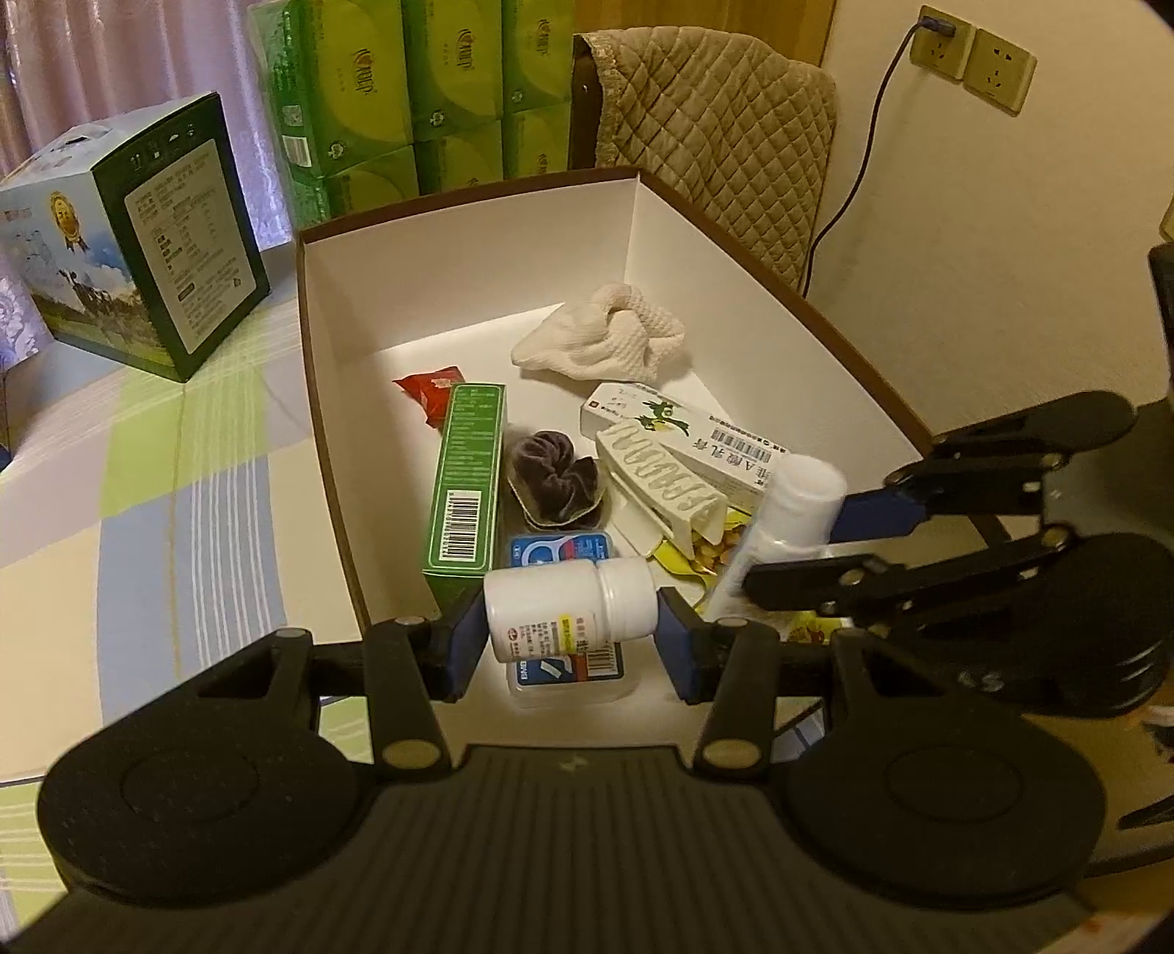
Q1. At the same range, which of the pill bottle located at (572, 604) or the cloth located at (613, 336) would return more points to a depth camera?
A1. the cloth

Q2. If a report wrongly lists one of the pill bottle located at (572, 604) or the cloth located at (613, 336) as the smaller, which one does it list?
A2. the cloth

